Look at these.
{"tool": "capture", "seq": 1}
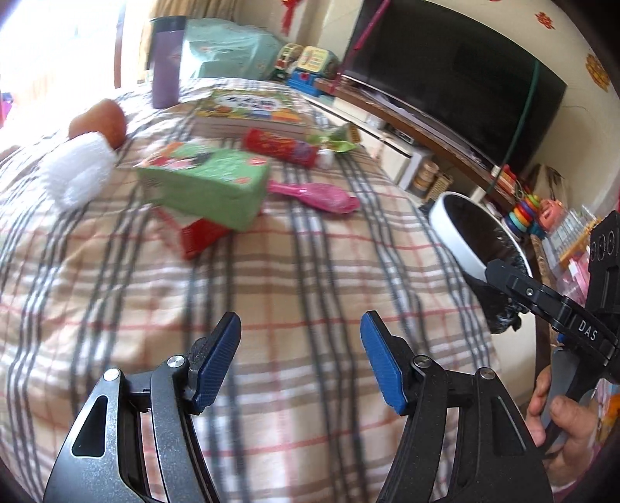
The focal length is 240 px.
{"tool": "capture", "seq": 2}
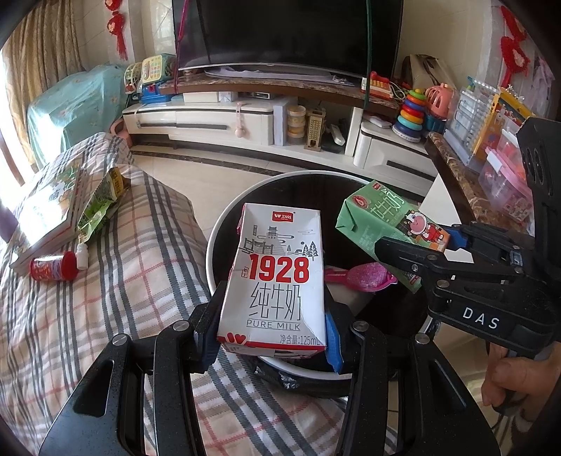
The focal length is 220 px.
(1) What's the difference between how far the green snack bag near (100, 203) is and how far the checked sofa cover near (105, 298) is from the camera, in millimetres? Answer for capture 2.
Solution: The green snack bag near (100, 203) is farther from the camera than the checked sofa cover near (105, 298) by 56 mm.
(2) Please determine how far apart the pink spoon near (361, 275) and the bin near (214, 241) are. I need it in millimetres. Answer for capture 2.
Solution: The distance from the pink spoon near (361, 275) to the bin near (214, 241) is 150 mm.
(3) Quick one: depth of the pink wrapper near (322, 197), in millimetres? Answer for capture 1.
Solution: From where the picture was taken, the pink wrapper near (322, 197) is about 220 mm away.
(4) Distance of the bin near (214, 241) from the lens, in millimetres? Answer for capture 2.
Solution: The camera sees the bin near (214, 241) at a depth of 170 mm.
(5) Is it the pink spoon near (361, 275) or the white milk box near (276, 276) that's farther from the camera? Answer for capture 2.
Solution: Of the pink spoon near (361, 275) and the white milk box near (276, 276), the one with the larger depth is the pink spoon.
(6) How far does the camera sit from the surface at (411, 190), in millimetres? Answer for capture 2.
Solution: The camera depth at the surface at (411, 190) is 886 mm.
